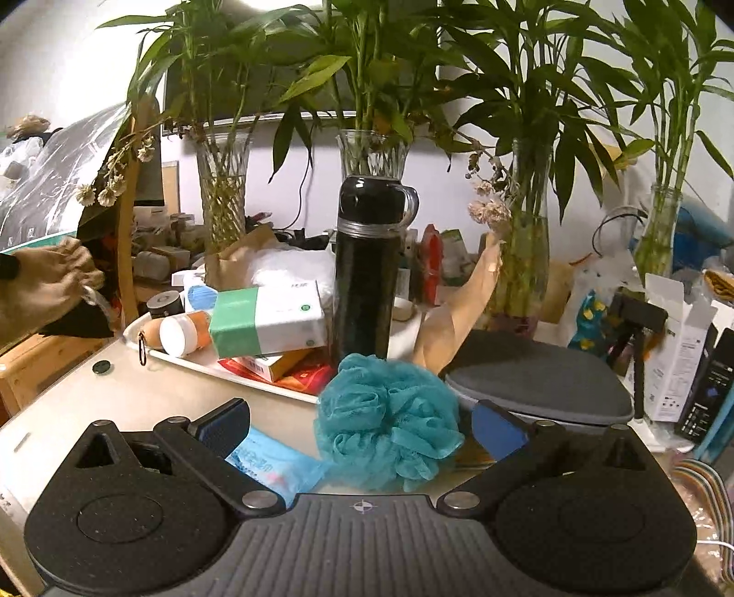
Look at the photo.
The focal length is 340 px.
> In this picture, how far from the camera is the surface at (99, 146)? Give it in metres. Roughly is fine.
Roughly 0.52 m
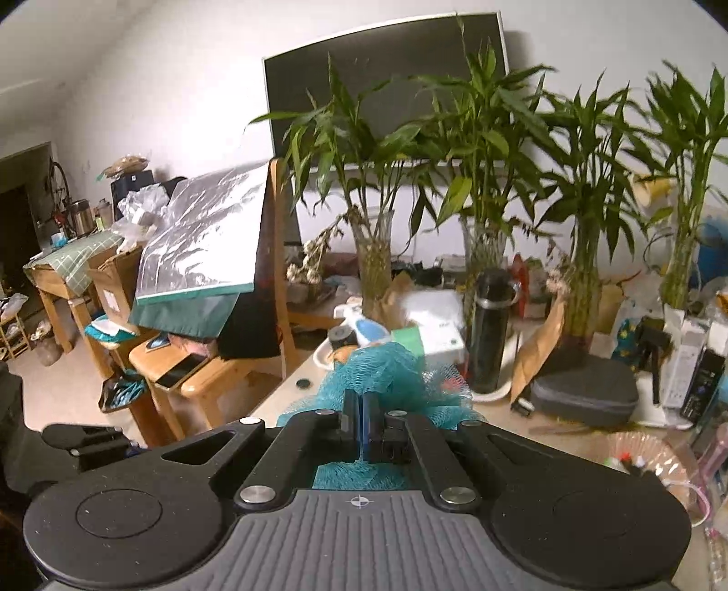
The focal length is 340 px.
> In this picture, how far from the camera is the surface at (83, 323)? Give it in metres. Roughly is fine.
Roughly 1.19 m
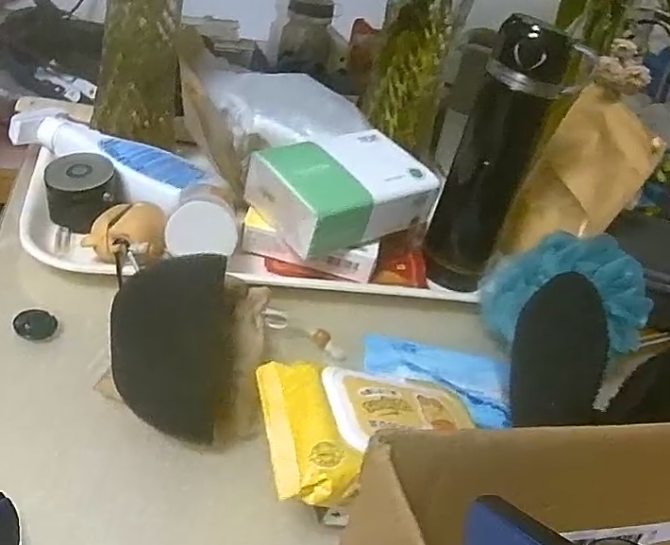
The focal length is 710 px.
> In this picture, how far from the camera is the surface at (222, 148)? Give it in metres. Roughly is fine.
Roughly 0.59 m
